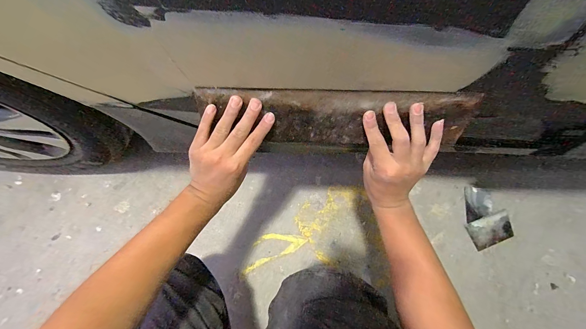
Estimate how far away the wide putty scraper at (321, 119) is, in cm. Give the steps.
Edge pixels: (197, 110), (474, 115)
Actual span ≈ 38.7 cm
Apparent span = √((474 - 197)² + (115 - 110)²) = 277 px
Focal length ≈ 270 px
Depth = focal length · actual span / apparent span = 270 · 38.7 / 277 = 37.7 cm
